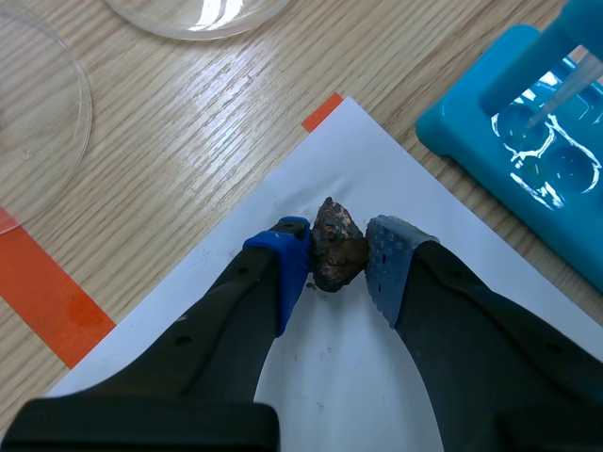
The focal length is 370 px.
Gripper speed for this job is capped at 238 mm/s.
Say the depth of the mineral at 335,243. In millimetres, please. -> 130 millimeters
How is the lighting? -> Bright and fairly even
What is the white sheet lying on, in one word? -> Table
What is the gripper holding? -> A small dark brown rock
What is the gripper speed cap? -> The gripper speed is capped at 238 mm/s.
